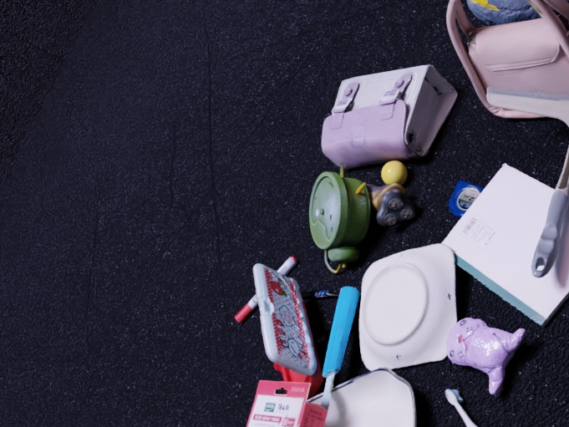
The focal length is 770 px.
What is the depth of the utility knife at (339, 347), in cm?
105.3
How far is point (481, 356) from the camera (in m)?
0.896
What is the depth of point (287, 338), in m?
1.058
